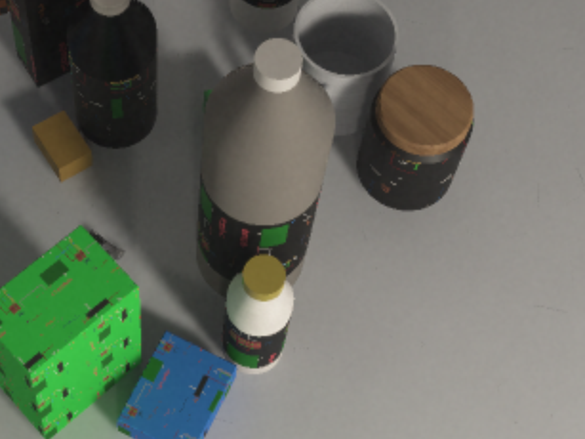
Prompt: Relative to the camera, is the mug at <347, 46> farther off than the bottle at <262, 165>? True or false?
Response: True

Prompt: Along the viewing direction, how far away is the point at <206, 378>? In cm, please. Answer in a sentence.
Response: The depth is 111 cm.

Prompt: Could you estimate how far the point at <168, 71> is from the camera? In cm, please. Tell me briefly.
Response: About 125 cm.

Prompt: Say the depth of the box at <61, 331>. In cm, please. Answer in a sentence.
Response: Its depth is about 97 cm.

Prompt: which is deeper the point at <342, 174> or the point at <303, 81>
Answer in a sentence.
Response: It would be the point at <342, 174>.

